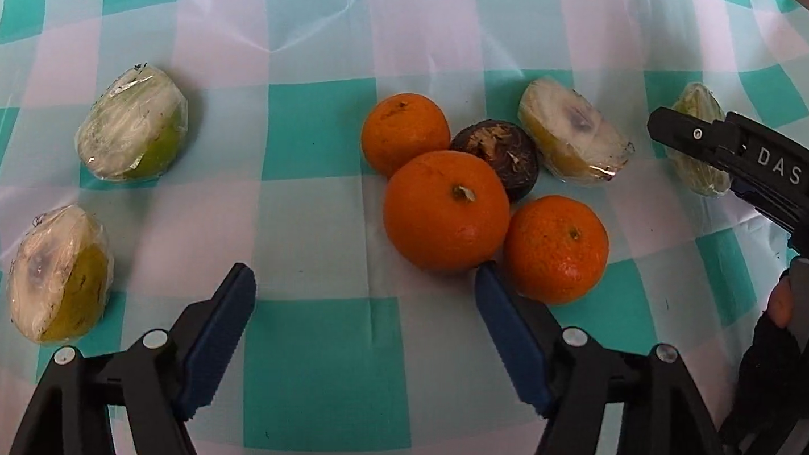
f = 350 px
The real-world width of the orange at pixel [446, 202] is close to 4.3 centimetres.
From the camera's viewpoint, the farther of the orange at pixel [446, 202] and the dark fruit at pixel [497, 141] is the dark fruit.
